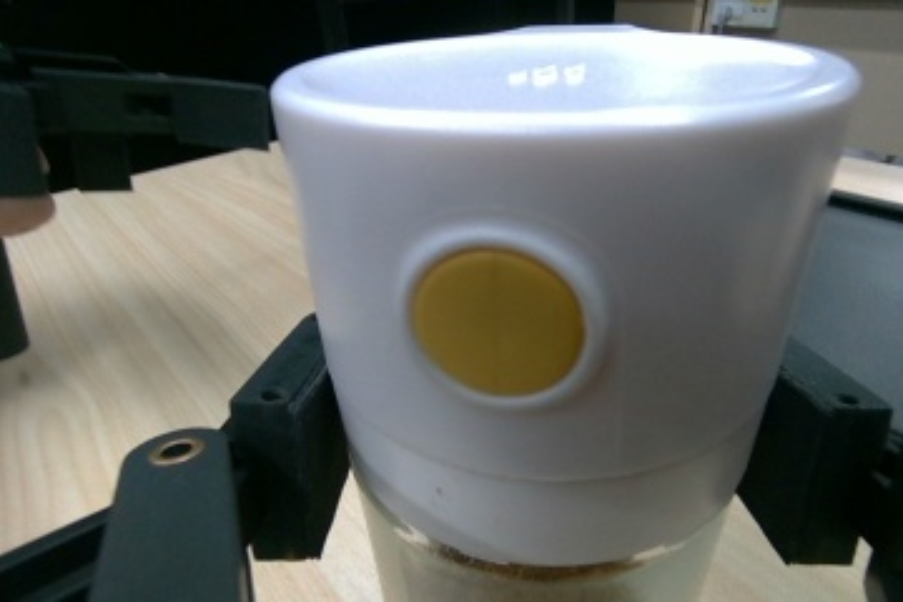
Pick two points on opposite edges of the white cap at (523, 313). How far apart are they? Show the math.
Physical size ≈ 5.6 cm
Edges: (317, 313), (791, 313)
Apparent size = 791 - 317 = 474 px
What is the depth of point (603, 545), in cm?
6.8
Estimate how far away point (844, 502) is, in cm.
7.4
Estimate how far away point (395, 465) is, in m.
0.070
